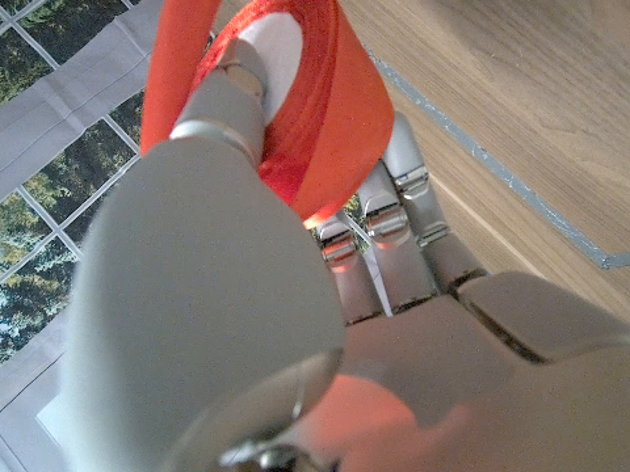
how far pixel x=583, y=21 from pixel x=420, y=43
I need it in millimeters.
Approx. 138 millimeters
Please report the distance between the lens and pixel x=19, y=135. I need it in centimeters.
Approx. 60.0 centimeters
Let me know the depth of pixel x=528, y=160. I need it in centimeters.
Approx. 30.7 centimeters
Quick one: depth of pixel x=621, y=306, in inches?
Approx. 13.7 inches
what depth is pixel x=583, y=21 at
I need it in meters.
Approx. 0.202 meters
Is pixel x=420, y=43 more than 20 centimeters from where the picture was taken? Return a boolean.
True
